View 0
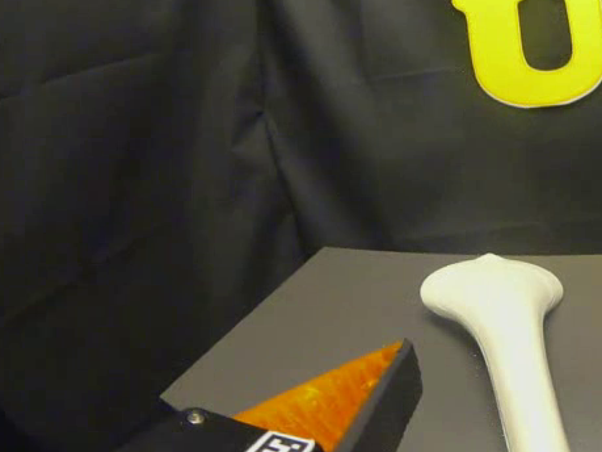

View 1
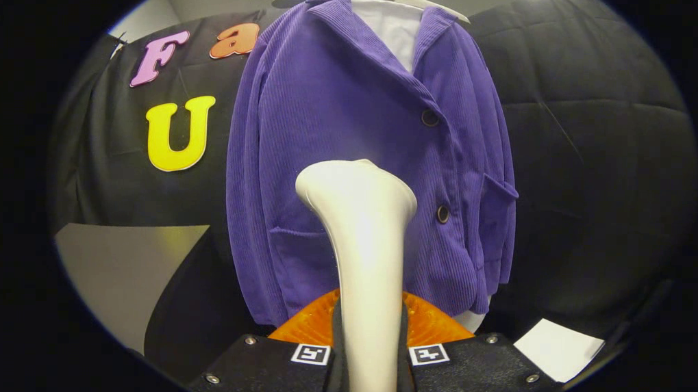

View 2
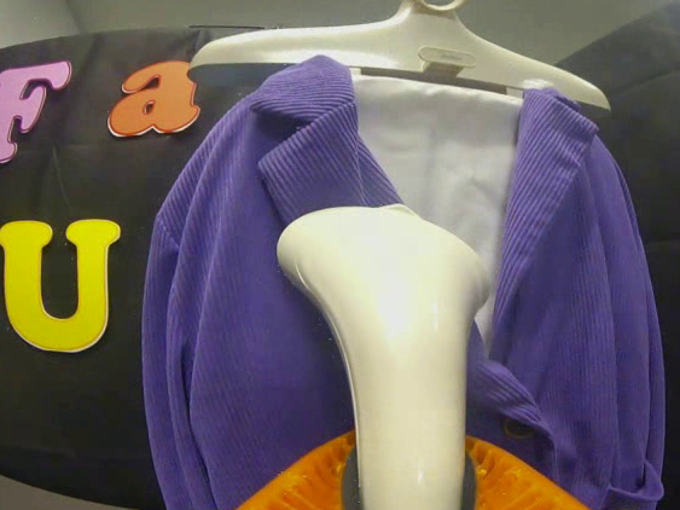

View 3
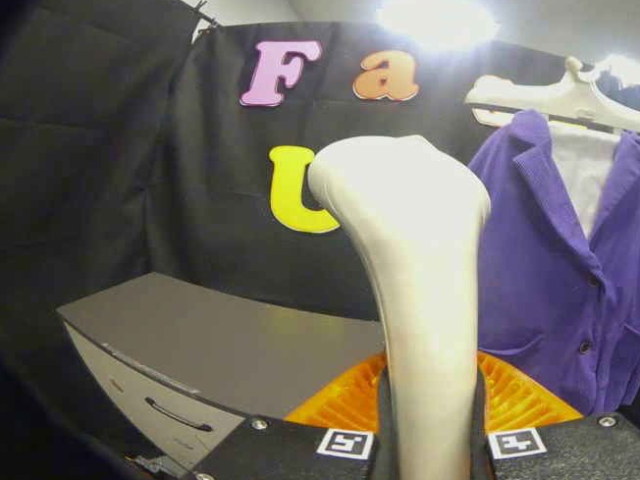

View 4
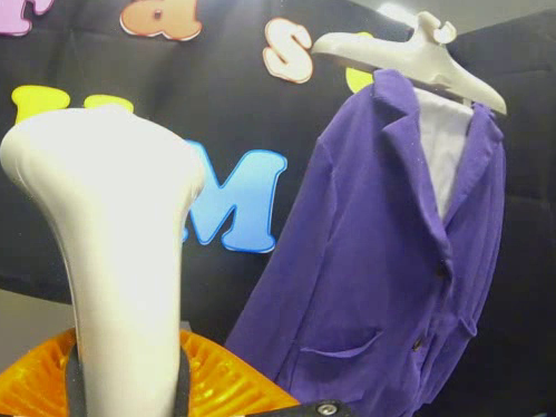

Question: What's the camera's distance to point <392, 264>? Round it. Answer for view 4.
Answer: About 46 centimetres

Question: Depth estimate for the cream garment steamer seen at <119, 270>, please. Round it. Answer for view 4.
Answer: About 11 centimetres

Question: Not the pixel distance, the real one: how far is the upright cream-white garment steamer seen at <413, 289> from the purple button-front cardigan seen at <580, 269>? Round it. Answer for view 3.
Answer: About 39 centimetres

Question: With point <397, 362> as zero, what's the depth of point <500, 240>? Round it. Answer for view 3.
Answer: About 27 centimetres

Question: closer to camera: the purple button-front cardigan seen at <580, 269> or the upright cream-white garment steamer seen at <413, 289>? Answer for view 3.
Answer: The upright cream-white garment steamer

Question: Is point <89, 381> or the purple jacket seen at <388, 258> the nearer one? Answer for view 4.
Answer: Point <89, 381>

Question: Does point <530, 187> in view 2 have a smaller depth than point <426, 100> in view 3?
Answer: Yes

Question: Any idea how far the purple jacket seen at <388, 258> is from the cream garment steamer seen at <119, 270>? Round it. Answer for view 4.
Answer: About 40 centimetres

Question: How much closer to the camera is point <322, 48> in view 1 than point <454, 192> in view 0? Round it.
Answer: 64 centimetres

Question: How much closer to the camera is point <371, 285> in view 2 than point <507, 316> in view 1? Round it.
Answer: 43 centimetres

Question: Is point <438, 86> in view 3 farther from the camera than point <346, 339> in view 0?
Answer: Yes

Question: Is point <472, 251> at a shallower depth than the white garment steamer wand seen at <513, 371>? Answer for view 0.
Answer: No

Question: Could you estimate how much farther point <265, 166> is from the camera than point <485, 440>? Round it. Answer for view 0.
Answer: About 76 centimetres

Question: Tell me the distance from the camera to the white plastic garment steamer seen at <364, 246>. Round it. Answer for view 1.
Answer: About 12 centimetres

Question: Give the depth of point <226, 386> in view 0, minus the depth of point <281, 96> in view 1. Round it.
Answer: 16 centimetres

